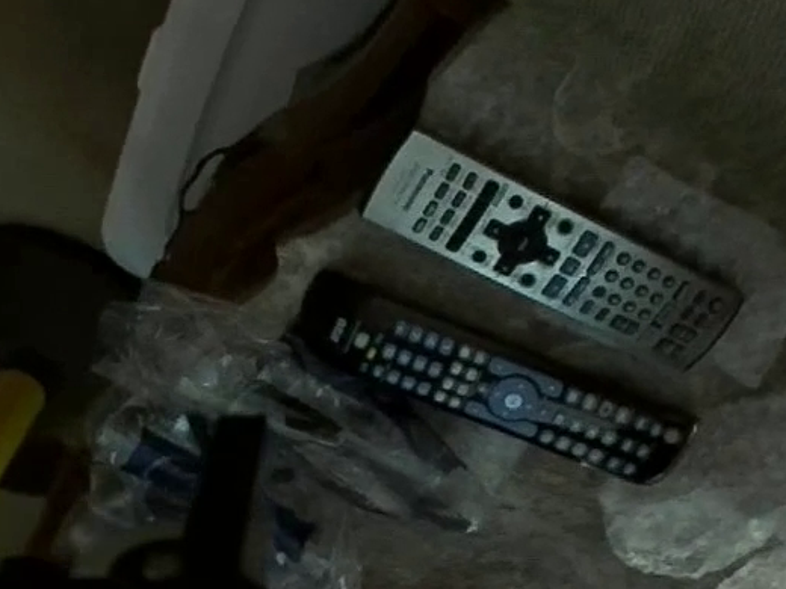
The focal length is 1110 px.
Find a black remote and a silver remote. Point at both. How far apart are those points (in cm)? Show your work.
Black remote: at (422, 357), depth ≈ 55.3 cm
Silver remote: at (449, 201), depth ≈ 51.4 cm
Offset across the image ≈ 7.5 cm
Depth offset = 55.3 - 51.4 = 3.9 cm
Distance = √(offset across the image² + depth offset²) = √(7.5² + 3.9²) = 8.5 cm
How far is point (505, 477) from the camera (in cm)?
63.1
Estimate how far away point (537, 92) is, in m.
0.514
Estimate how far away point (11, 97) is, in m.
1.122
